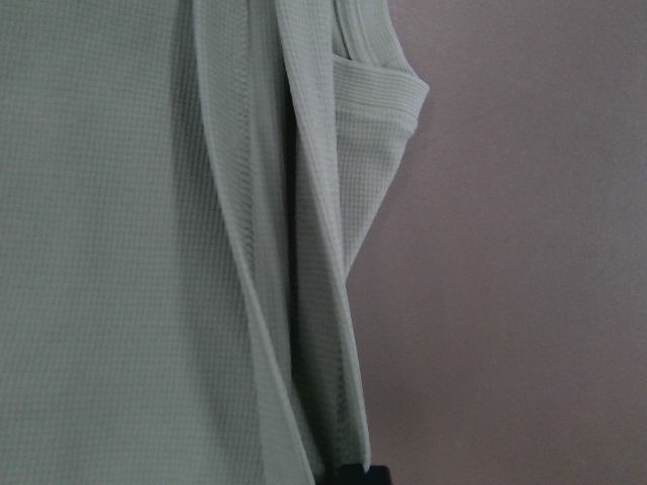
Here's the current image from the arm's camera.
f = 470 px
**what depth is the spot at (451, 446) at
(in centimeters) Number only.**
21.4

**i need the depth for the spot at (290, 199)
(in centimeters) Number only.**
17.3

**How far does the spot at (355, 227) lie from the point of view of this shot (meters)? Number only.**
0.200

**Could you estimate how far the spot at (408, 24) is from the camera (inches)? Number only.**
8.5

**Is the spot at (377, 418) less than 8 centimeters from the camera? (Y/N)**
N

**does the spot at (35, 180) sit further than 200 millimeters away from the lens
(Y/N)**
N

